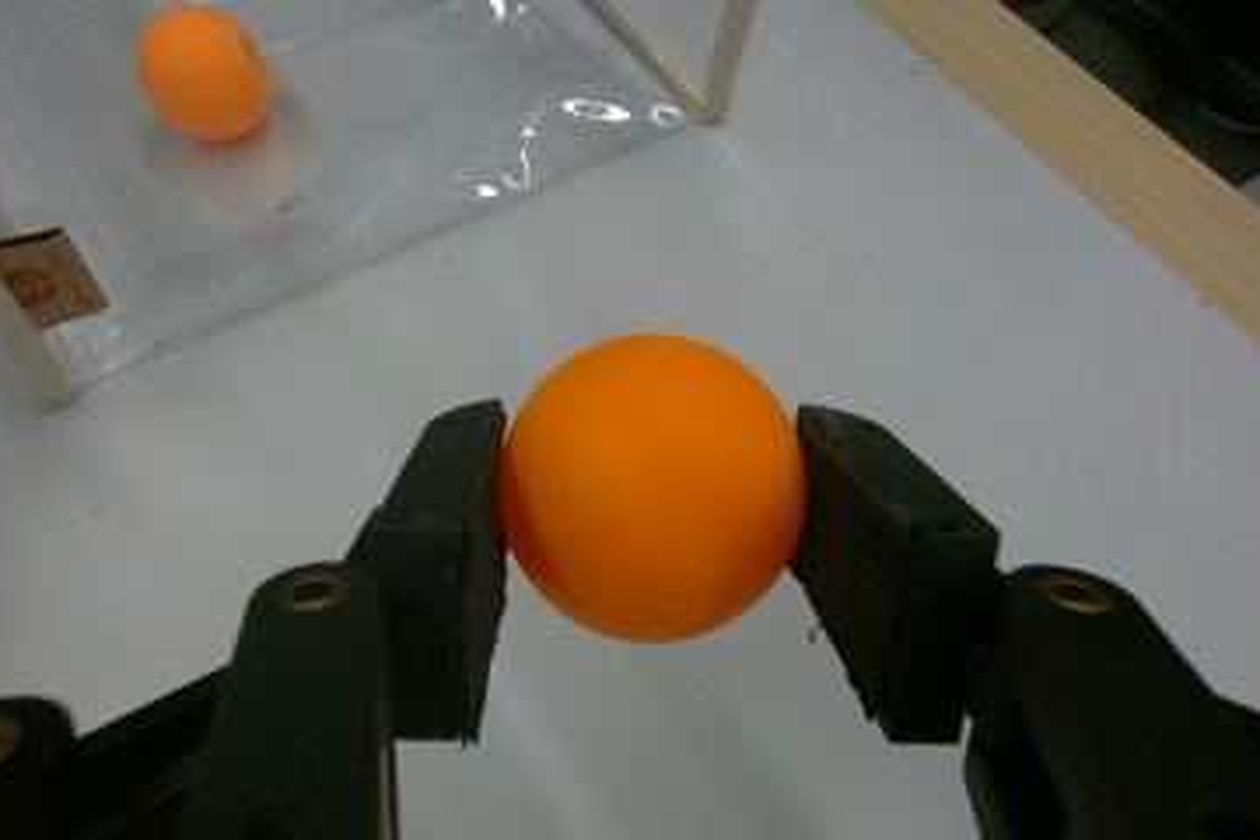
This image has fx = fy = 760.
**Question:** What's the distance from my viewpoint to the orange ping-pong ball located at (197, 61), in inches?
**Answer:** I'd estimate 9.4 inches.

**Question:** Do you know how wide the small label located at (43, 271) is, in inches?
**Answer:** It measures about 0.7 inches.

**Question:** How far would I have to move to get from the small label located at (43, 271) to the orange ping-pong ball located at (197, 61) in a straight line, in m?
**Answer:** Around 0.095 meters.

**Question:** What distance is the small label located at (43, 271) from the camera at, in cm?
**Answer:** Estimated at 18.3 centimeters.

